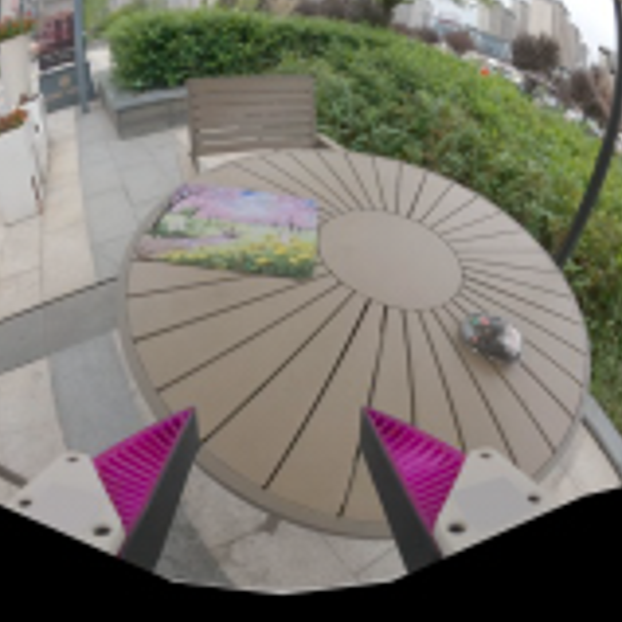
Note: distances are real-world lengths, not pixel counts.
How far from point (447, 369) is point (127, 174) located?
98.50 inches

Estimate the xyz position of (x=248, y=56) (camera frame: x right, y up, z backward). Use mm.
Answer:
(-625, 2744, -2916)

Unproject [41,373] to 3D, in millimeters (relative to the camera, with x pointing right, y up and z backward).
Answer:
(-1084, -284, -1053)

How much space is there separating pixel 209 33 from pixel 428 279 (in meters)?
3.590

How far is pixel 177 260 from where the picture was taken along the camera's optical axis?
1.524 feet

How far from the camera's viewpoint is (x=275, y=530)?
3.053ft

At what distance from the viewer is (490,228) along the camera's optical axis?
0.674 metres

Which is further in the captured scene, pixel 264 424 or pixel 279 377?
pixel 279 377

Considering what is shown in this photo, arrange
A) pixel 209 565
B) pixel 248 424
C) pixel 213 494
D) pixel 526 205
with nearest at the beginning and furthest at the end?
1. pixel 248 424
2. pixel 209 565
3. pixel 213 494
4. pixel 526 205

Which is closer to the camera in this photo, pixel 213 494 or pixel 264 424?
pixel 264 424

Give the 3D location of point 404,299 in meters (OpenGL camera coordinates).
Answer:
(0.136, 0.016, -0.483)

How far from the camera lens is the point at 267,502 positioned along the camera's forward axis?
27.7 cm

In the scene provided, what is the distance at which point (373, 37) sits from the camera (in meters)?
3.091

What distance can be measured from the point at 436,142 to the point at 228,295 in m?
2.128

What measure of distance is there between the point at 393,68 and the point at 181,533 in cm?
371.1

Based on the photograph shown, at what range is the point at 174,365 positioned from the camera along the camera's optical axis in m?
0.354

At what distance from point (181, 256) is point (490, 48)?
5906mm

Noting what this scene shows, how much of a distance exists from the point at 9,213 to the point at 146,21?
230.4cm

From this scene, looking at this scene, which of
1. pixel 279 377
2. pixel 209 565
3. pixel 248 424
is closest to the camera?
pixel 248 424

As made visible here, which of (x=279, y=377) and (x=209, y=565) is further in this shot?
(x=209, y=565)

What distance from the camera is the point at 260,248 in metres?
0.507

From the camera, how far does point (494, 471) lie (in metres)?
0.092

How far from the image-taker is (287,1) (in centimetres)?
360.6
